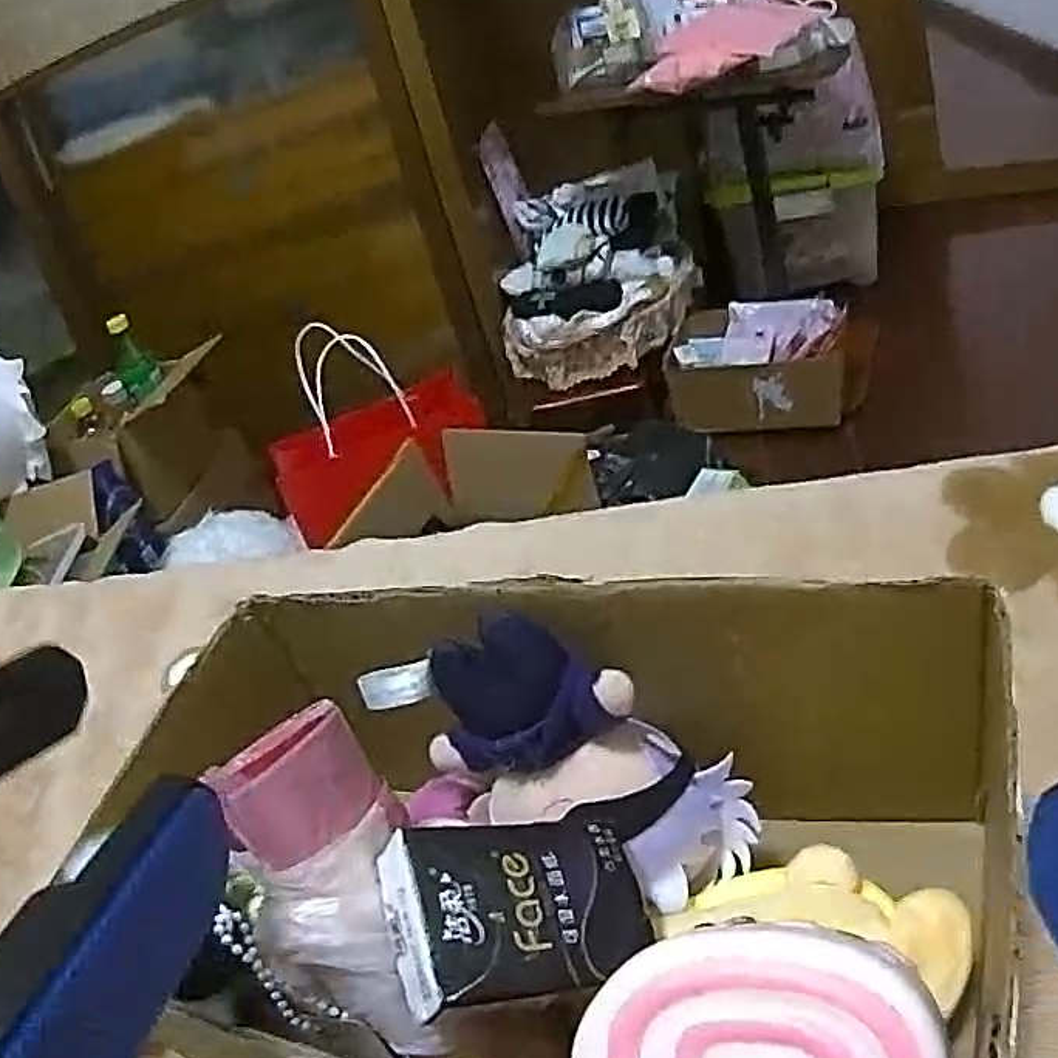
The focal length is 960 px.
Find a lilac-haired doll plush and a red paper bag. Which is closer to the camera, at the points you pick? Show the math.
Lilac-haired doll plush: pixel (551, 737), depth ≈ 25.9 cm
Red paper bag: pixel (327, 470), depth ≈ 93.4 cm
Compare the depths: 25.9 < 93.4
Answer: lilac-haired doll plush
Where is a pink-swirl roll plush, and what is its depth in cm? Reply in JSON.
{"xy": [757, 1029], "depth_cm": 16.9}
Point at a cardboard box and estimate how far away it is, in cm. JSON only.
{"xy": [860, 709], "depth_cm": 26.4}
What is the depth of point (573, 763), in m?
0.266
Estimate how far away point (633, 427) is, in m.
1.187
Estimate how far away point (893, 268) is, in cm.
168.8
